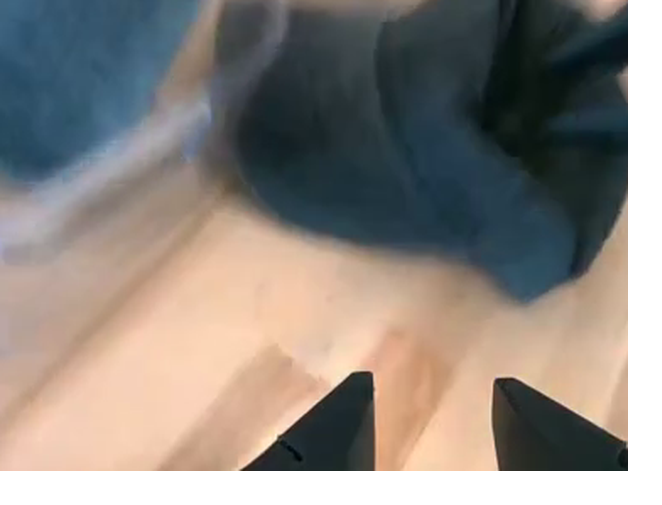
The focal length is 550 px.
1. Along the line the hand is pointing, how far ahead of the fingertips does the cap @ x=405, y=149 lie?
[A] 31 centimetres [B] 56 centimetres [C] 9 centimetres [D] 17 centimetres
D
